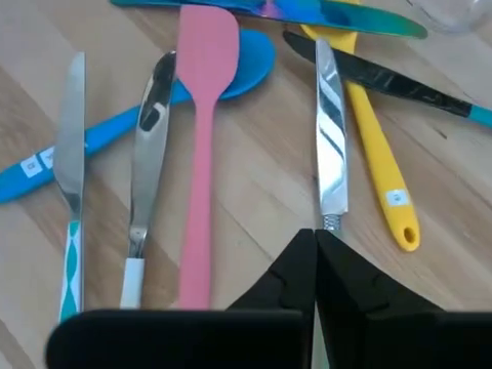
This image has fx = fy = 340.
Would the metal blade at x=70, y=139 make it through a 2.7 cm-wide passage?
Yes.
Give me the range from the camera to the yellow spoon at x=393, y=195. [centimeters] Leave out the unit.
20.0
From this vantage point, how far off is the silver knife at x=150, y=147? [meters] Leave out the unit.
0.204
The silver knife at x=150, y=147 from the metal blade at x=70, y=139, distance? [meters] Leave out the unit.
0.048
